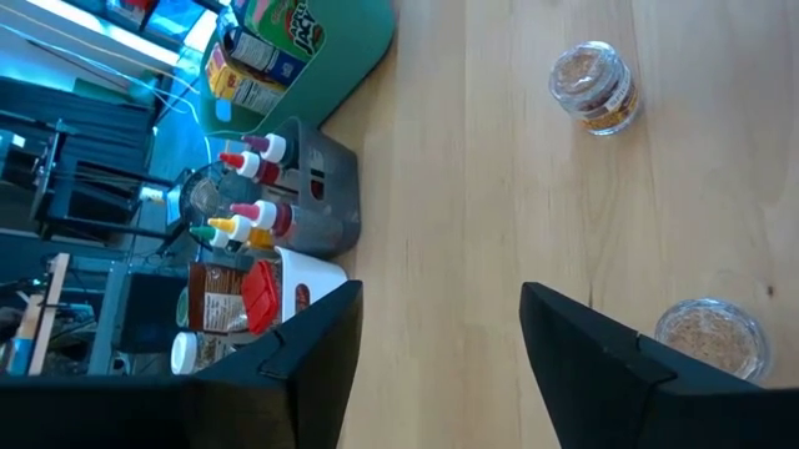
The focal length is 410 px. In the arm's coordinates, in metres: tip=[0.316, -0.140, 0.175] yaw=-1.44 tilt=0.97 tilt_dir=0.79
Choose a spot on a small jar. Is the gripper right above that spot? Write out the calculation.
Small jar: pixel (592, 82)
Spot straight below the gripper: (627, 341)
Gap right in the picture ~ 0.022 m (measured parallel to the ground, though from here the point appears left of the landing spot)
Gap up in the picture ~ 0.138 m
Picture right, in the arm's axes = (cos(yaw), sin(yaw)) = (cos(-1.44), sin(-1.44)) = (0.130, -0.991)
Picture up, in the arm's axes = (-sin(yaw), cos(yaw)) = (0.991, 0.130)
Move = gap right * picture right + gap up * picture up = 0.022 * (0.130, -0.991) + 0.138 * (0.991, 0.130) = (0.140, -0.004) m
Target = tip + move = (0.316, -0.140) + (0.140, -0.004) = (0.456, -0.144) m
Length of the move = sqrt(0.140**2 + (-0.004)**2) = 0.140 m
Lined up (within 0.02 m)? 0.140 >= 0.02, so no
